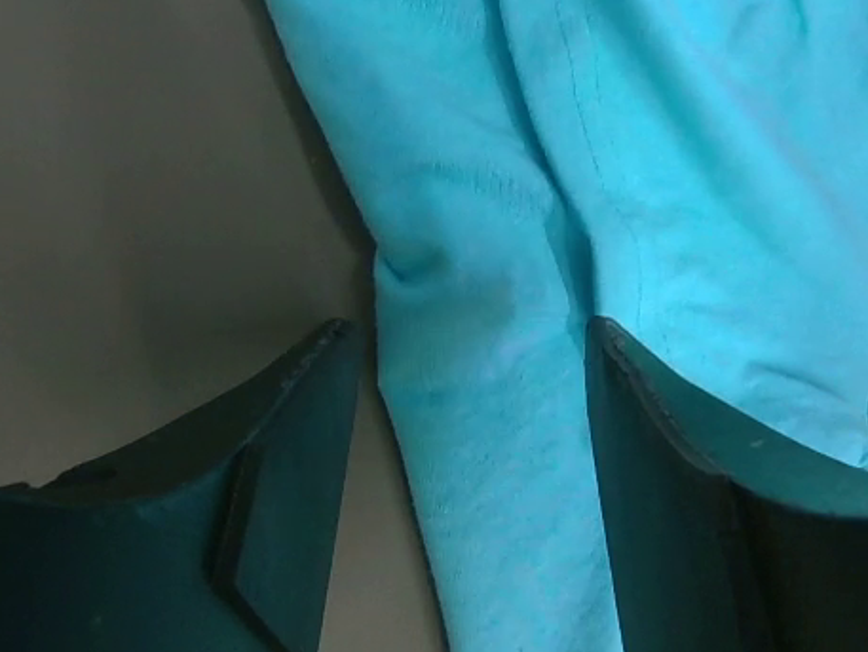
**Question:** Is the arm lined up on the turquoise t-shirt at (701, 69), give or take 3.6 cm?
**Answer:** No

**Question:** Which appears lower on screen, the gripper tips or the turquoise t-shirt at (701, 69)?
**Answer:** The gripper tips

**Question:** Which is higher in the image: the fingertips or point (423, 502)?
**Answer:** The fingertips

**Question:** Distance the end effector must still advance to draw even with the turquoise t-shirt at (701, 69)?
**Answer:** 4.8 cm

